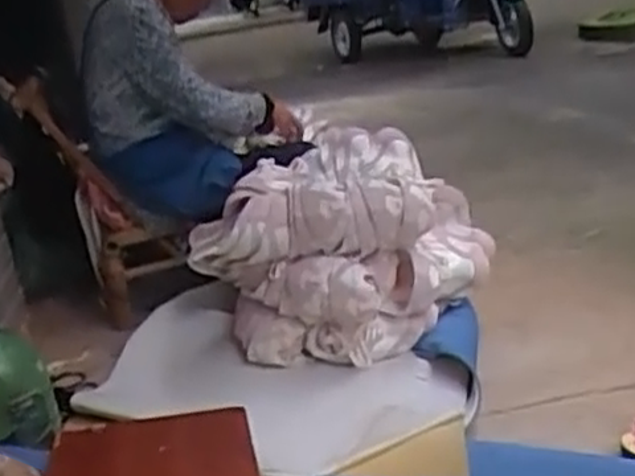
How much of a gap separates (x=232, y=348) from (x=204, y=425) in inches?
28.27

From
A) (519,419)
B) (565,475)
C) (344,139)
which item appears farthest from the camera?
(344,139)

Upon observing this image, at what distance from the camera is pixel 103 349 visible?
195.8 cm

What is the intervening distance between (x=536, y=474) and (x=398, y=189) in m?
0.563

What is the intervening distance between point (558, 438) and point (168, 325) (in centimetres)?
89.2

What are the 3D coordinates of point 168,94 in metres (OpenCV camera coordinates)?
(-0.311, -0.300, 1.899)

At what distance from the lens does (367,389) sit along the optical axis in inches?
64.95

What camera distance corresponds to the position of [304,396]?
169.5 centimetres

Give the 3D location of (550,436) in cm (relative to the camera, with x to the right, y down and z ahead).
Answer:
(37.4, 31.9, 144.6)

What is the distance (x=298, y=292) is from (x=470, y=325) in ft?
1.067

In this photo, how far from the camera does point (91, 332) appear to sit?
210.4 centimetres

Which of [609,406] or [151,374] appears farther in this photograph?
[151,374]

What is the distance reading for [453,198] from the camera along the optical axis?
5.850 feet

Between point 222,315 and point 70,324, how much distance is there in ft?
1.418

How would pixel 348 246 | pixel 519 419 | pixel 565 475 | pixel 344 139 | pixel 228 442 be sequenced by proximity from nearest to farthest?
1. pixel 228 442
2. pixel 565 475
3. pixel 519 419
4. pixel 348 246
5. pixel 344 139

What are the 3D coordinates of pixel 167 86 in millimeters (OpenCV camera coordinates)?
(-313, -315, 1892)

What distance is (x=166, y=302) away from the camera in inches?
80.40

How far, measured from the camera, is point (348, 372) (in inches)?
66.60

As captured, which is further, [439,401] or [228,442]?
[439,401]

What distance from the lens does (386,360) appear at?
1.685m

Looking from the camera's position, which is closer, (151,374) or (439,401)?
(439,401)

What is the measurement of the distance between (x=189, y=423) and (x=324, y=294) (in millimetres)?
540

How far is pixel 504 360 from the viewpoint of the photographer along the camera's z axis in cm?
164.6
